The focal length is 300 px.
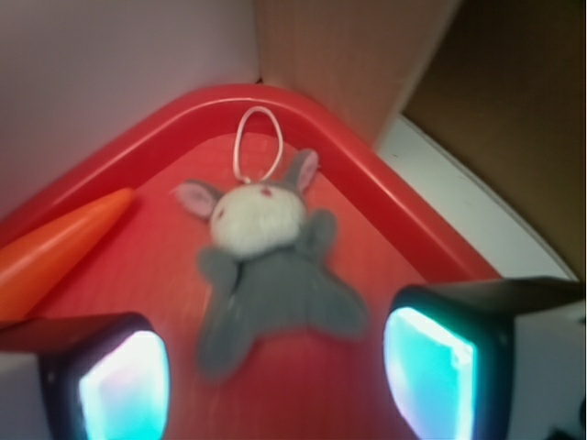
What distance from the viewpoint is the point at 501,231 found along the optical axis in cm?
13.8

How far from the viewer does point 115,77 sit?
0.12m

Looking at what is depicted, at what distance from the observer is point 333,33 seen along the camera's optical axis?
0.10m

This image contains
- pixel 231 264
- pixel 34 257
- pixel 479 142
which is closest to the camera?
pixel 231 264

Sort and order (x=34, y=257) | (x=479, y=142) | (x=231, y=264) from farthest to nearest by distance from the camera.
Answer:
1. (x=479, y=142)
2. (x=34, y=257)
3. (x=231, y=264)

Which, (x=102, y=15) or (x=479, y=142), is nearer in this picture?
(x=102, y=15)

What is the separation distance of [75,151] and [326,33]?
113 mm

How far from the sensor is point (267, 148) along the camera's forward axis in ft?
0.48

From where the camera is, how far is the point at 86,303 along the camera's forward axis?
4.82 inches

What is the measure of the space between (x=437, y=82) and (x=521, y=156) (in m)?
0.05

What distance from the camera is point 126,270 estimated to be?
5.00 inches

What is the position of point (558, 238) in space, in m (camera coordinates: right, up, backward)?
(0.131, -0.007, -0.130)

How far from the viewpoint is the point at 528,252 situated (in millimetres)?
135

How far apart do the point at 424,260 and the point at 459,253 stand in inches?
0.56

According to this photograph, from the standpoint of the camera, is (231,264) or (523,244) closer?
(231,264)

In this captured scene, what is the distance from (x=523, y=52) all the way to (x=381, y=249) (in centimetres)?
9.1

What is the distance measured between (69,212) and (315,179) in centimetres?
11.1

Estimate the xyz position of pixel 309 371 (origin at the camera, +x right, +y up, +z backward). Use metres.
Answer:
(0.012, -0.057, -0.115)

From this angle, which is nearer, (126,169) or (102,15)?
(102,15)

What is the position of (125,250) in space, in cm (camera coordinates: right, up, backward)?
(-6.7, -1.1, -13.0)

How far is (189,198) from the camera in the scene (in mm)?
131

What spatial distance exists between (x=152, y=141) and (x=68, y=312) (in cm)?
8.1

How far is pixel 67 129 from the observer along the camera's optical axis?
117 mm
